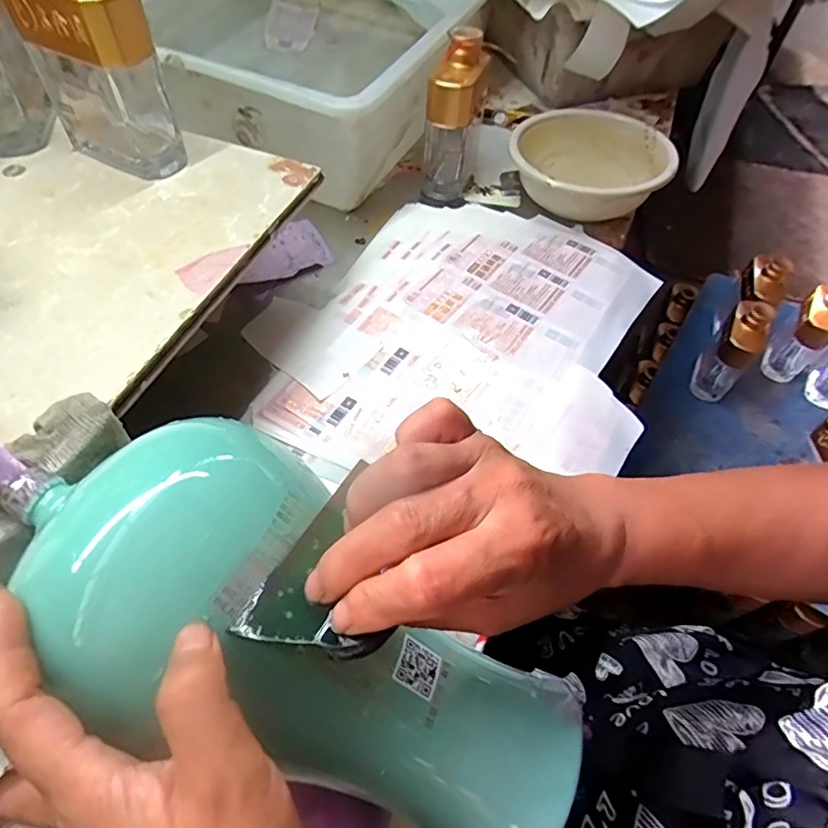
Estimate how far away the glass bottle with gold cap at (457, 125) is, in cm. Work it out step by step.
Edges: (468, 25), (436, 202)
True span ≈ 21.1 cm
Span in the image = √((468 − 436)² + (202 − 25)²) = 180 px
Focal length ≈ 550 px
Distance from the camera = focal length × true span ÷ span in the image = 550 × 21.1 ÷ 180 = 64.5 cm
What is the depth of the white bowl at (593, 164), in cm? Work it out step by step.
Edges: (510, 155), (678, 155)
True span ≈ 21.1 cm
Span in the image = 678 − 510 = 168 px
Distance from the camera = focal length × true span ÷ span in the image = 550 × 21.1 ÷ 168 = 69.1 cm
